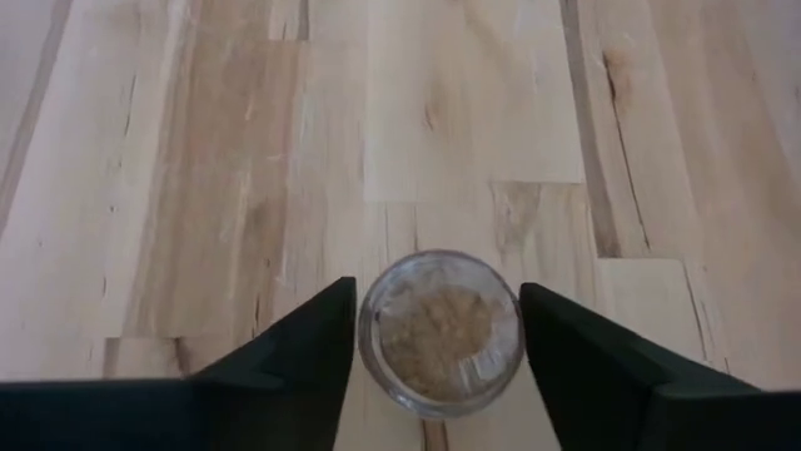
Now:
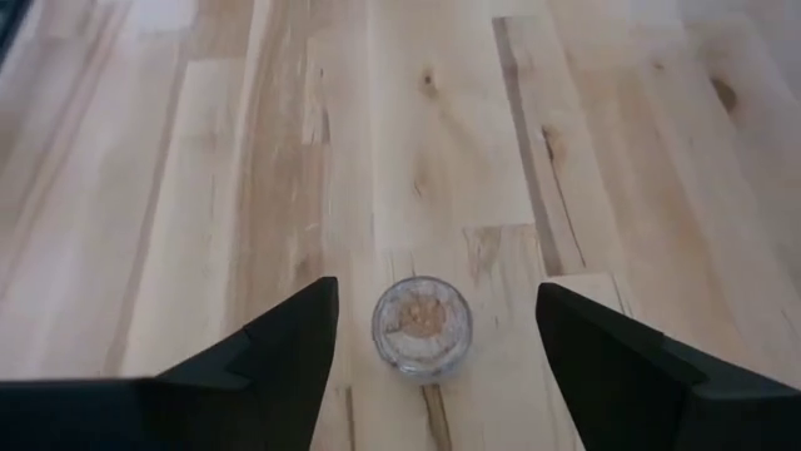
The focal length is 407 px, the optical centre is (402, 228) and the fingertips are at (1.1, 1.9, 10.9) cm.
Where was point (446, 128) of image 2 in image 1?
[472, 39]
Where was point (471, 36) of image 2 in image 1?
out of view
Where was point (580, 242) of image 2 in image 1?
[643, 214]
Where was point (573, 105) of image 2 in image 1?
[645, 28]
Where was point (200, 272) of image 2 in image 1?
[104, 208]
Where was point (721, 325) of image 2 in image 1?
out of view
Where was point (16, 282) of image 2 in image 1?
out of view
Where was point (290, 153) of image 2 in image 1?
[250, 50]
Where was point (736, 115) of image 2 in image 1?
out of view
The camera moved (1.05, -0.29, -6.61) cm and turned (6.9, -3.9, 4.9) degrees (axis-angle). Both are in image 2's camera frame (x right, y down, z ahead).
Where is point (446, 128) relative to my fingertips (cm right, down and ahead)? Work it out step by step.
Match in image 1: (472, 39)
Lens distortion: small
With the camera's turn undone = (472, 39) rotated by (-6.9, 3.9, -4.9) degrees = (483, 88)
Shift in y = 88 - 128 = -40 px
Pixels from centre = 88 - 228 = -140 px
Depth = (focal length * move down - pixels from centre * move ahead) / shift = (407 * (-0.29) - (-140) * (-6.61)) / (-40) = (-118.03 - 925.4) / (-40) = -1043.43 / (-40) = 26.1 cm
Right of the camera = (x - centre x) * depth / focal length = (446 - 402) * 26.1 / 407 = 2.8 cm
Down from the camera = (y - centre y) * depth / focal length = (128 - 228) * 26.1 / 407 = -6.4 cm
From the fingertips = (right, down, depth) - fingertips = (2.8, -6.4, 26.1) - (1.1, 1.9, 10.9) = (1.7, -8.3, 15.2) cm
Would closing now pinch that exact spot? no
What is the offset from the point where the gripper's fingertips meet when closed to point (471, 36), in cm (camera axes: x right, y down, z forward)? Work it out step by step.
Match in image 1: out of view, so can't triangulate
Depth ≈ 28.8 cm
Right of the camera = (x - centre x) * depth / focal length = (471 - 402) * 28.8 / 407 = 4.9 cm
Down from the camera = (y - centre y) * depth / focal length = (36 - 228) * 28.8 / 407 = -13.6 cm
From the fingertips = (right, down, depth) - fingertips = (4.9, -13.6, 28.8) - (1.1, 1.9, 10.9) = (3.8, -15.5, 17.9) cm
Would closing now pinch that exact spot? no
